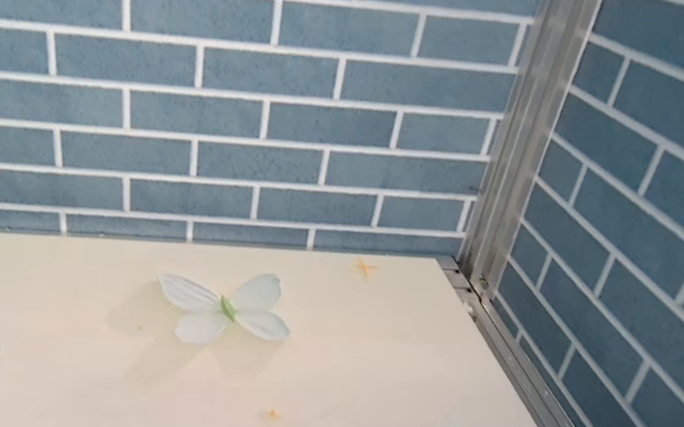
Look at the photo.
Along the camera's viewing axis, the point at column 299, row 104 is 47.7 cm out.
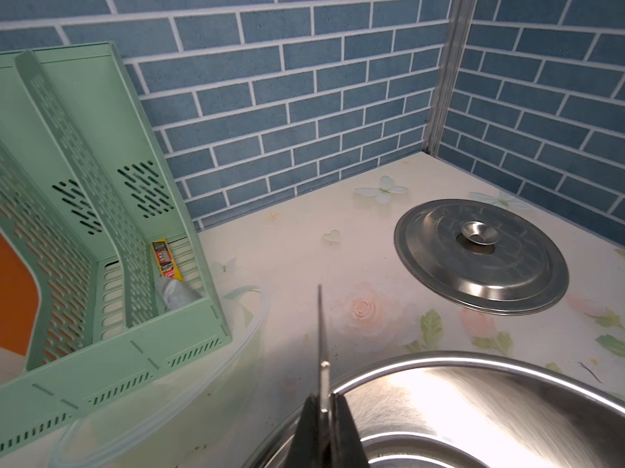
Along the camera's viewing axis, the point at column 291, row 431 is 14.6 cm out.
